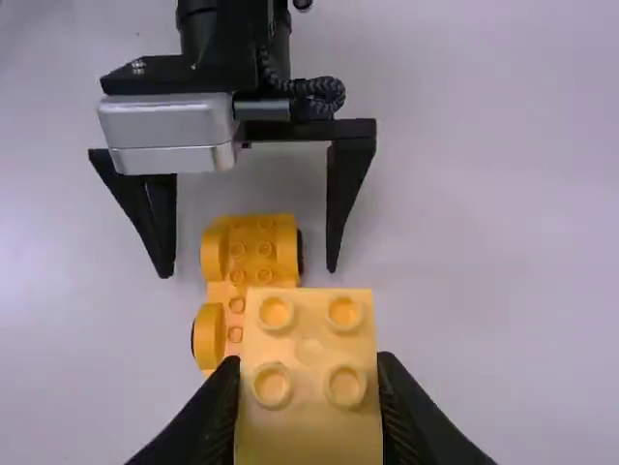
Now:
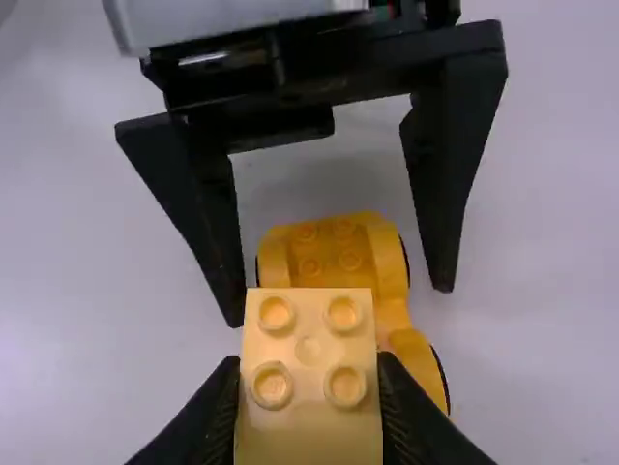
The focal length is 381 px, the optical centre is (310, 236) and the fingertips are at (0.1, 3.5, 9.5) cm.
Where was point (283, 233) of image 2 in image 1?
[221, 224]
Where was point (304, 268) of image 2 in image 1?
[232, 252]
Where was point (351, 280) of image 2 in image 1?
[264, 262]
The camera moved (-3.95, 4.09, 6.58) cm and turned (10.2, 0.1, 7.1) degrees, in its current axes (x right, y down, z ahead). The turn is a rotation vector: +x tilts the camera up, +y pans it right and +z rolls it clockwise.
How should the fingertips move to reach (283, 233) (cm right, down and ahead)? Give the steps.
Same point in image 1: (221, 224)
Lens distortion: small
Without the rotation = (221, 224) rotated by (-10.2, -0.1, -7.1) degrees = (223, 303)
Disparity in y = 303 - 233 = 70 px
Pixels from centre = 303 - 236 = 67 px
Depth = (focal length × move down - pixels from centre × move ahead) / disparity = (381 × 4.09 - 67 × 6.58) / 70 = (1558.29 - 440.86) / 70 = 1117.43 / 70 = 16.0 cm
Right of the camera = (x - centre x) × depth / focal length = (283 - 310) × 16.0 / 381 = -1.1 cm
Down from the camera = (y - centre y) × depth / focal length = (233 - 236) × 16.0 / 381 = -0.1 cm
From the fingertips = (right, down, depth) - fingertips = (-1.1, -0.1, 16.0) - (0.1, 3.5, 9.5) = (-1.2, -3.6, 6.5) cm
Would the fingertips close on that exact spot? no
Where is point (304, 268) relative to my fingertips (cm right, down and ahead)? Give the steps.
Same point in image 1: (232, 252)
Lens distortion: small
Without the rotation = (232, 252) rotated by (-10.2, -0.1, -7.1) degrees = (236, 331)
Disparity in x = 236 - 304 = -68 px
Pixels from centre = 236 - 310 = -74 px
Depth = (focal length × move right - pixels from centre × move ahead) / disparity = (381 × (-3.95) - (-74) × 6.58) / (-68) = (-1504.95 - (-486.92)) / (-68) = -1018.03 / (-68) = 15.0 cm
Right of the camera = (x - centre x) × depth / focal length = (304 - 310) × 15.0 / 381 = -0.2 cm
Down from the camera = (y - centre y) × depth / focal length = (268 - 236) × 15.0 / 381 = 1.3 cm
From the fingertips = (right, down, depth) - fingertips = (-0.2, 1.3, 15.0) - (0.1, 3.5, 9.5) = (-0.3, -2.2, 5.5) cm
Would the fingertips close on that exact spot? no
